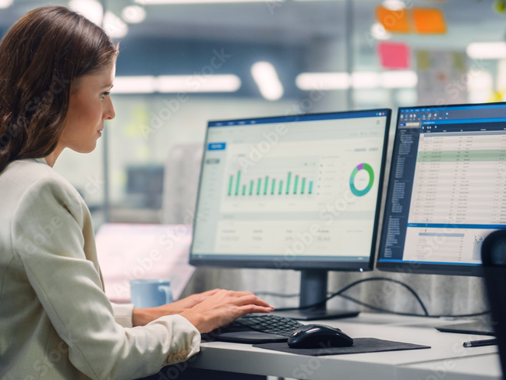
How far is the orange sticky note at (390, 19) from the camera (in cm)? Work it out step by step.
Edge pixels: (376, 18), (407, 18)
Physical span ≈ 16.2 cm
Span in pixels = 407 - 376 = 31 px
Focal length ≈ 710 px
Distance = focal length * physical span / span in pixels = 710 * 16.2 / 31 = 371.0 cm
